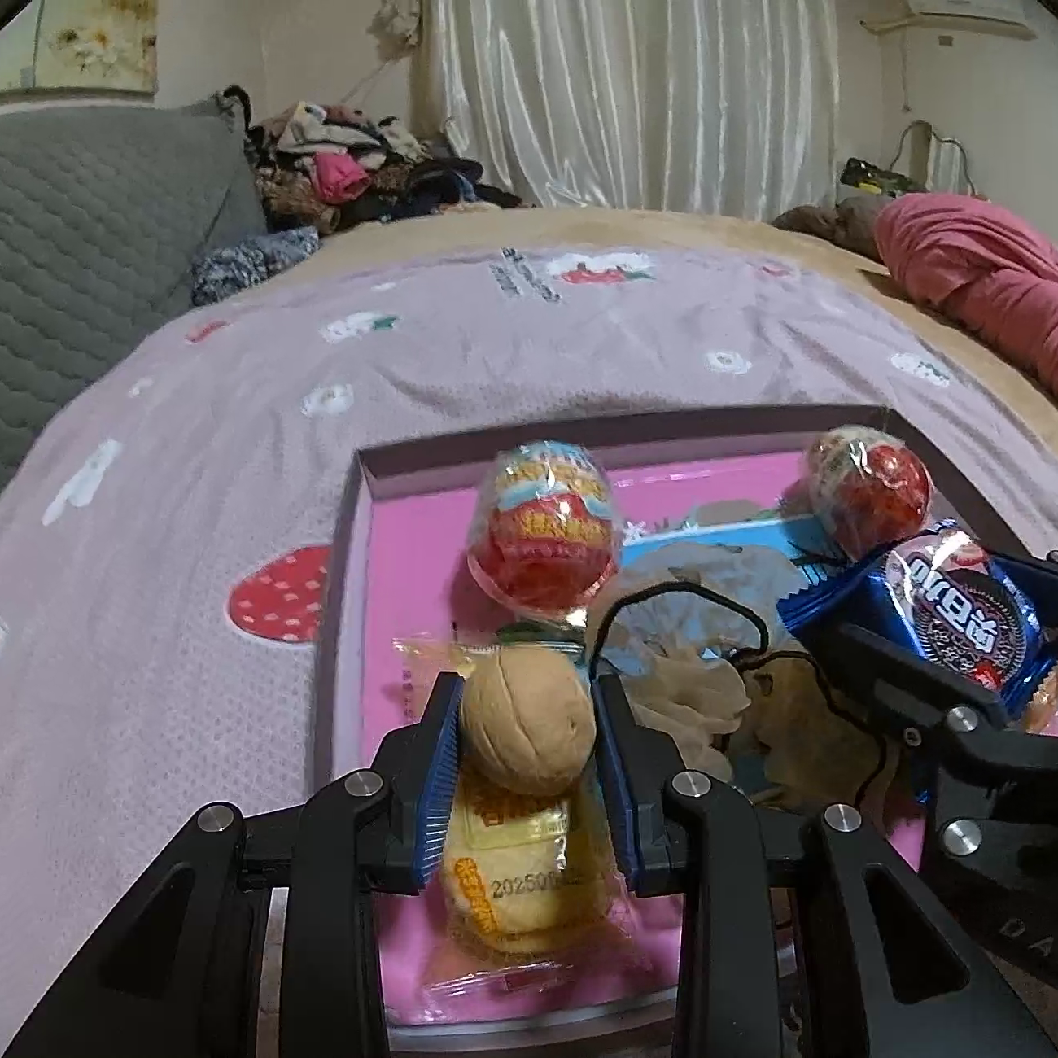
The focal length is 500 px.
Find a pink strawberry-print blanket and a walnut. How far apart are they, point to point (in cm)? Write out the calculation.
Pink strawberry-print blanket: at (176, 530), depth ≈ 22.2 cm
Walnut: at (527, 723), depth ≈ 9.9 cm
Gap across the image ≈ 19.8 cm
Depth gap = 22.2 - 9.9 = 12.3 cm
Distance = √(gap across the image² + depth gap²) = √(19.8² + 12.3²) = 23.3 cm
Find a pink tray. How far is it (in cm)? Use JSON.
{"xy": [412, 562], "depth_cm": 20.4}
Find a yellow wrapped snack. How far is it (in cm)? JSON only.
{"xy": [518, 888], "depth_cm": 9.7}
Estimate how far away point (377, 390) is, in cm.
30.1
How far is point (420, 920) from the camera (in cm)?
10.8
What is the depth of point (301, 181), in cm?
106.6
